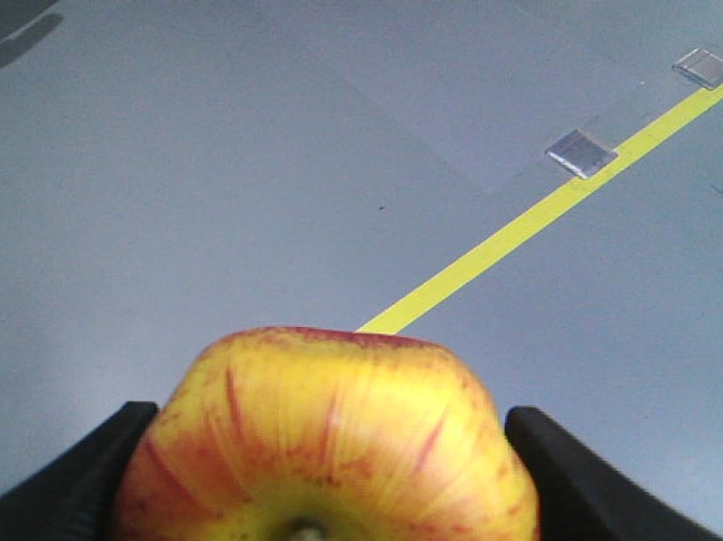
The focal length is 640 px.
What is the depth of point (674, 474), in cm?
109.8
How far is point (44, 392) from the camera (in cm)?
125.6
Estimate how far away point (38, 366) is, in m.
1.29
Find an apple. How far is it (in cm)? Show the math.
Position in the image: (323, 476)
Edge pixels: (123, 474), (528, 474)
Span in the image = 528 - 123 = 405 px
Real span ≈ 6.0 cm
Distance from the camera = focal length * real span / span in the image = 640 * 6.0 / 405 = 9.5 cm
